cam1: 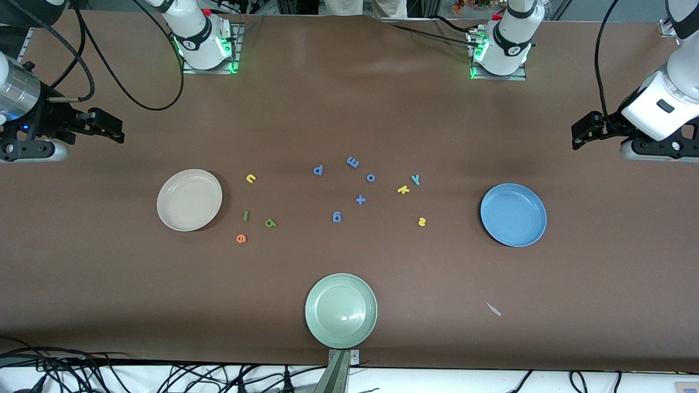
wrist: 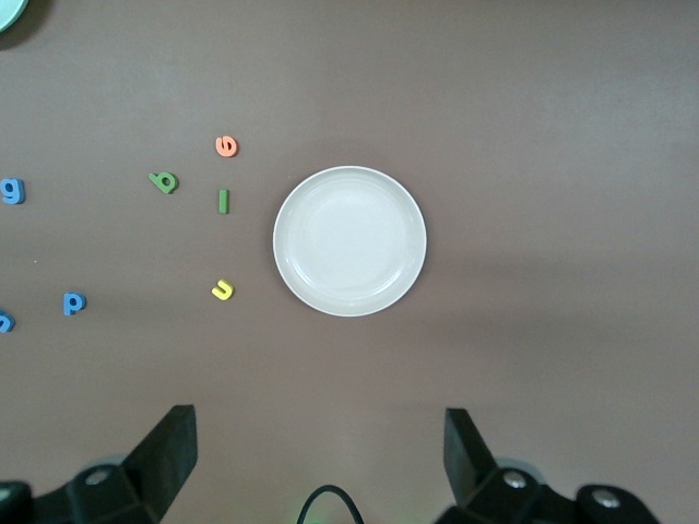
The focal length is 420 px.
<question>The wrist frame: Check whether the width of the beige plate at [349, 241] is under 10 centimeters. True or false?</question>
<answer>false</answer>
